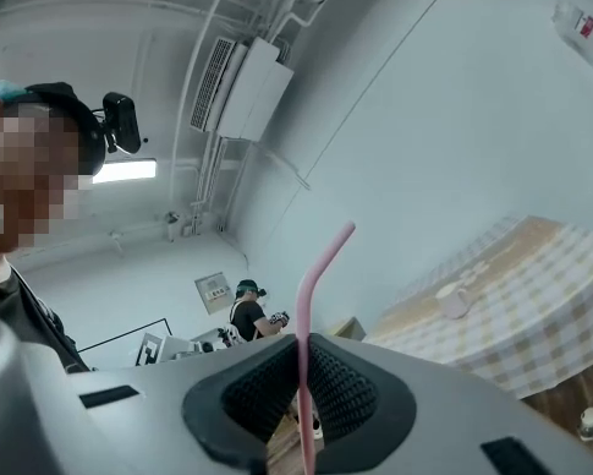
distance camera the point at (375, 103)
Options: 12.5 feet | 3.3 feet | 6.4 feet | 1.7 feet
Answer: 3.3 feet
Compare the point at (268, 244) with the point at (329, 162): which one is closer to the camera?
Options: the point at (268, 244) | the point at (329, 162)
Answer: the point at (329, 162)
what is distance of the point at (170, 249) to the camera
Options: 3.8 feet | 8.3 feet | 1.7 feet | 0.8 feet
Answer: 8.3 feet
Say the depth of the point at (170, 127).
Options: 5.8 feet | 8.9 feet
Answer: 5.8 feet
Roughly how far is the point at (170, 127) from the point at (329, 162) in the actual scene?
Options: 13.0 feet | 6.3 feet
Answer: 6.3 feet
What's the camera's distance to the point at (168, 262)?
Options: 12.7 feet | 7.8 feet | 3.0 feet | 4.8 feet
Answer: 7.8 feet
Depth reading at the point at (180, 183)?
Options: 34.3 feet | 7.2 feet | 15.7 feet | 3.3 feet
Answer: 7.2 feet
